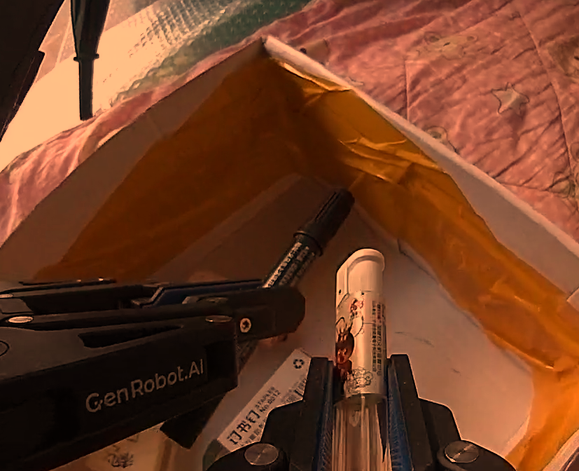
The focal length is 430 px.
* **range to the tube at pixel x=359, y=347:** 11.5 cm
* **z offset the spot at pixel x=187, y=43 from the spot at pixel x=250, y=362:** 16.6 cm
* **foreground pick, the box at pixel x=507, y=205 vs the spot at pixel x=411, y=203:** the box at pixel x=507, y=205
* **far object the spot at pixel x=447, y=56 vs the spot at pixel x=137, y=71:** the spot at pixel x=137, y=71
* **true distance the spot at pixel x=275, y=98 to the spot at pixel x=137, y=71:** 28.3 cm
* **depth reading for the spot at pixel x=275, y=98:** 23.7 cm
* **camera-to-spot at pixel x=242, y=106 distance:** 23.0 cm
